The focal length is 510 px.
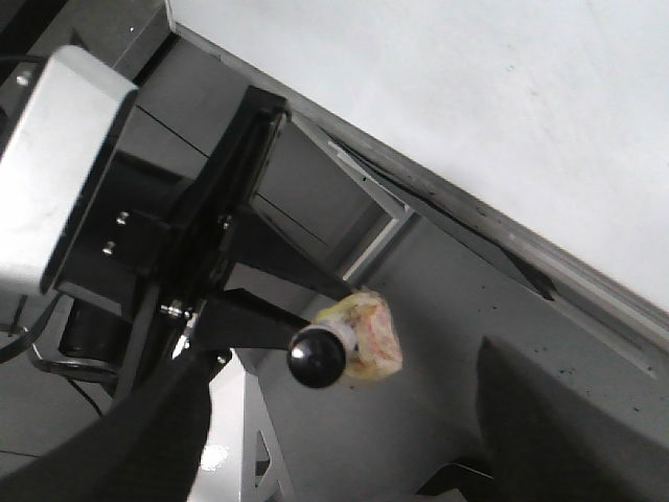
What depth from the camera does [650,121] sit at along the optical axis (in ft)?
0.723

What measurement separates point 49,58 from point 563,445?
0.520 feet

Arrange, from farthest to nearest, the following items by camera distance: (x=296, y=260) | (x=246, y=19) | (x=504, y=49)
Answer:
(x=246, y=19) > (x=504, y=49) > (x=296, y=260)

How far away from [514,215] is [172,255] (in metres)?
0.203

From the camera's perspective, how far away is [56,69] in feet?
0.481

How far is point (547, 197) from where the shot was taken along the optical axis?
0.282 meters

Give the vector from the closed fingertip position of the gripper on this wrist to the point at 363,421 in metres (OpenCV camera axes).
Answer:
(0.059, 0.414, 1.144)

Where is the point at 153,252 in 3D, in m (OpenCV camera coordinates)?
(-0.070, 0.005, 0.194)

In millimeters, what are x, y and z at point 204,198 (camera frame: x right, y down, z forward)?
(-54, -17, 205)

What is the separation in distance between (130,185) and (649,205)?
0.225m

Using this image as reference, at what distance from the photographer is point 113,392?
21.3cm

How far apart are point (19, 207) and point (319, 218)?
1182mm

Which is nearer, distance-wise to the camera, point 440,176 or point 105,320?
point 105,320

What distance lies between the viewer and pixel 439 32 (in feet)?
1.018

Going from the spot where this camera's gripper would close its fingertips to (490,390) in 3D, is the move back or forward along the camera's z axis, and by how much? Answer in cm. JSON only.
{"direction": "back", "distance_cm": 1.9}

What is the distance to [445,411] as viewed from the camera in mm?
1155

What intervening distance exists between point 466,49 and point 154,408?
0.894 ft

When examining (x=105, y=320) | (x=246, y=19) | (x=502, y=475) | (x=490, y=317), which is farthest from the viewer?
(x=490, y=317)

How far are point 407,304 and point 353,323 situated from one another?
1.198m

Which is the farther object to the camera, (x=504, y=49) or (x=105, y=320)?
(x=105, y=320)

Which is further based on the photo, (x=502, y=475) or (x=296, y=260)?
(x=296, y=260)

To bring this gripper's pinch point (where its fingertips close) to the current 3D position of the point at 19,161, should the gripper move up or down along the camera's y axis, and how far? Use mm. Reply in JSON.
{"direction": "up", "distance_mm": 54}

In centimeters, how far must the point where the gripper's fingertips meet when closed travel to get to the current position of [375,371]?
5.3

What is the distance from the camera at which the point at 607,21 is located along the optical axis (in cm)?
22.2

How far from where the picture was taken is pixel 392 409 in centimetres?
123.4

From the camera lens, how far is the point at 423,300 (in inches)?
51.84

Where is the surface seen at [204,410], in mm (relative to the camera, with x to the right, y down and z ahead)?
(-27, 35, 105)
